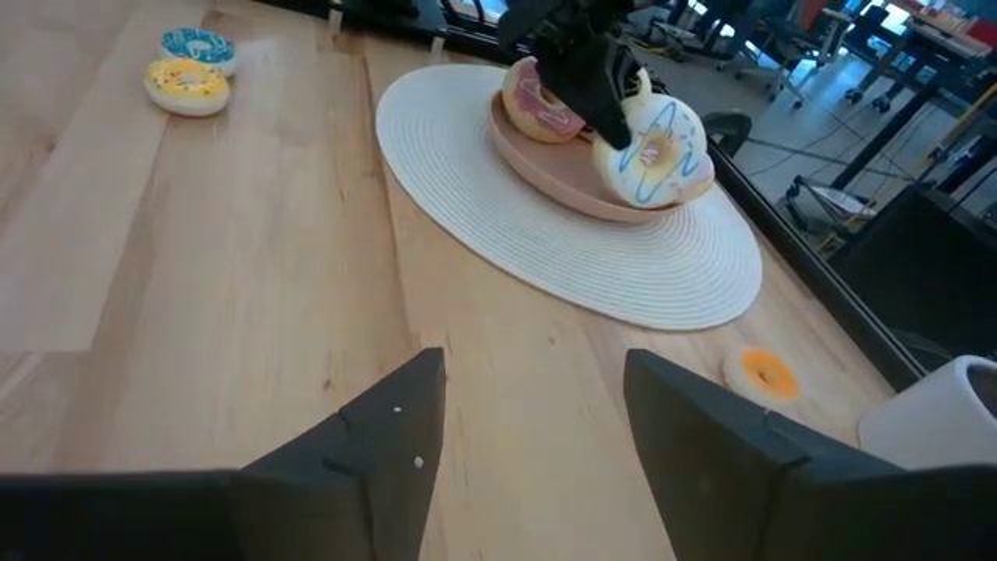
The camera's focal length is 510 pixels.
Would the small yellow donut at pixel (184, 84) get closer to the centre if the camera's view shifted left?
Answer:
Yes.
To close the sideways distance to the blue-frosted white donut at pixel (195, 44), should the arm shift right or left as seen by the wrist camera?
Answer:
Left.
